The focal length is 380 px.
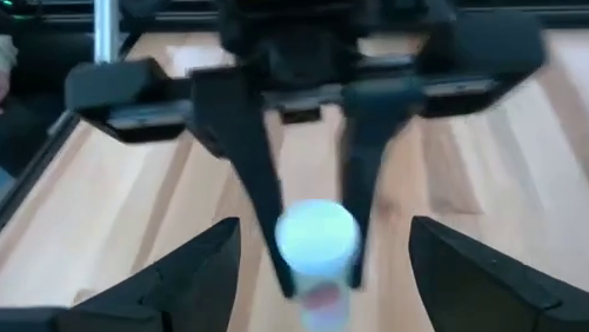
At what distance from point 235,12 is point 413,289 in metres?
0.219

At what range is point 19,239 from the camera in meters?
0.320

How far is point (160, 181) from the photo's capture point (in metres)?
0.353

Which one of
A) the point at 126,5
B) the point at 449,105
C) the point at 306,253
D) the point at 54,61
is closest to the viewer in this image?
the point at 306,253

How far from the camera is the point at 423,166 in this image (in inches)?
13.50

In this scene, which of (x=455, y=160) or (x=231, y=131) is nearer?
(x=231, y=131)

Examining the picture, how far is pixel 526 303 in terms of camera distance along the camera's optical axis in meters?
0.060

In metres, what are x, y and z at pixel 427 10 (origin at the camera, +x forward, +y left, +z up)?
(0.484, -0.168, 0.198)

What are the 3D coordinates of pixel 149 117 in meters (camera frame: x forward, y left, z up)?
(0.160, 0.061, 0.021)

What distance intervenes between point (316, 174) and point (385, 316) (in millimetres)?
135

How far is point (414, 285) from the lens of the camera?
0.270 meters

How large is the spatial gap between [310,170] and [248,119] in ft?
0.688

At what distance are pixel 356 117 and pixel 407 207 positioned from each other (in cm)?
19.0

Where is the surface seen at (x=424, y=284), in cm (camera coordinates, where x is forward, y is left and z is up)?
(9.5, -3.3, -3.0)

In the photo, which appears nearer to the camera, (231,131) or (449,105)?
(231,131)

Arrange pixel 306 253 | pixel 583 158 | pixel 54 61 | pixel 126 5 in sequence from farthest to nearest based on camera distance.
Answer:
pixel 54 61 → pixel 126 5 → pixel 583 158 → pixel 306 253

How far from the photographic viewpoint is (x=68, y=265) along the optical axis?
30.0cm

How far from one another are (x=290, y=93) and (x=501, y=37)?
8.3cm

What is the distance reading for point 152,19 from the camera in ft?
1.761

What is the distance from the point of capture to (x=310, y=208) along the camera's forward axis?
13.3 cm

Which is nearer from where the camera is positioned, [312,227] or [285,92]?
[312,227]

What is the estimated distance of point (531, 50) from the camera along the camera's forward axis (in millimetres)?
141

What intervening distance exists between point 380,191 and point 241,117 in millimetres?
210
